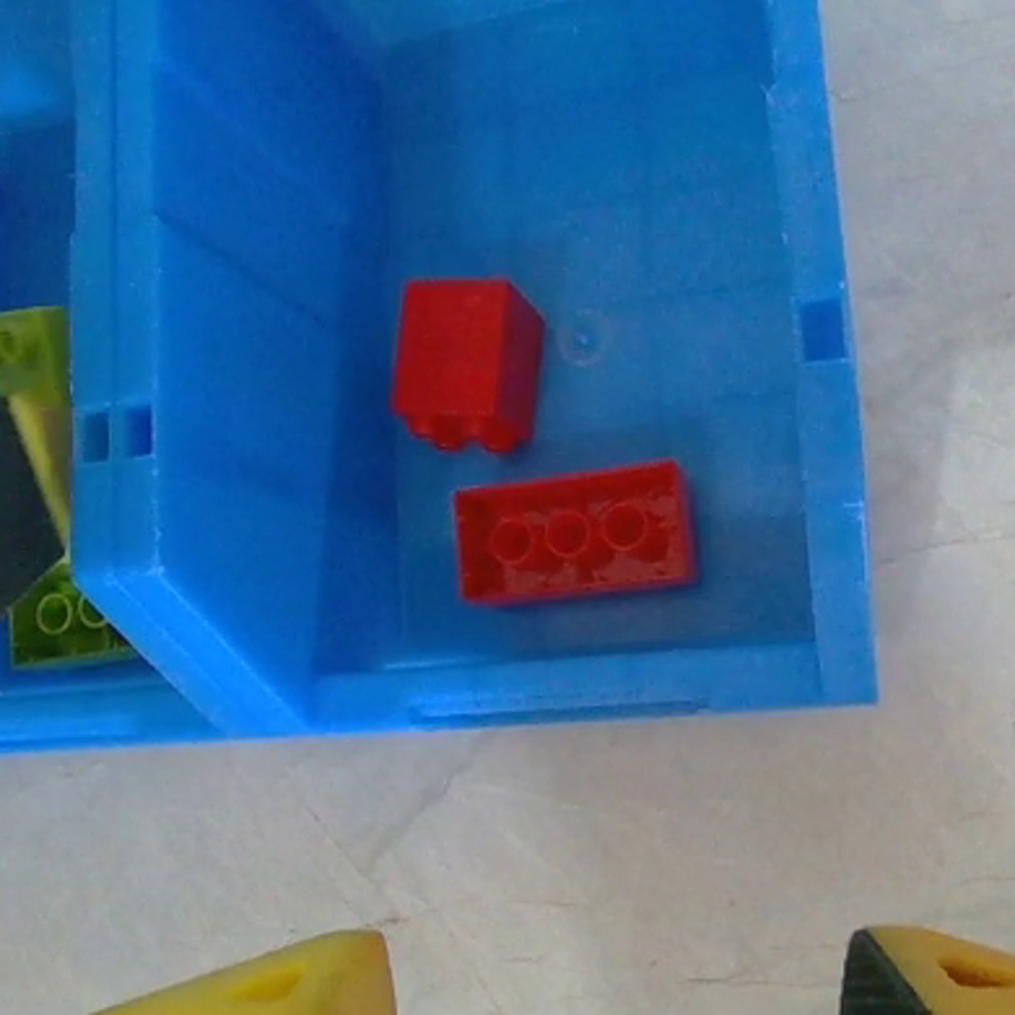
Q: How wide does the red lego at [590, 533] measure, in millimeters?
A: About 33 mm across.
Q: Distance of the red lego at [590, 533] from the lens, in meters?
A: Approximately 0.278 m.
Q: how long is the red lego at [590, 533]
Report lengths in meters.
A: 0.065 m, roughly.
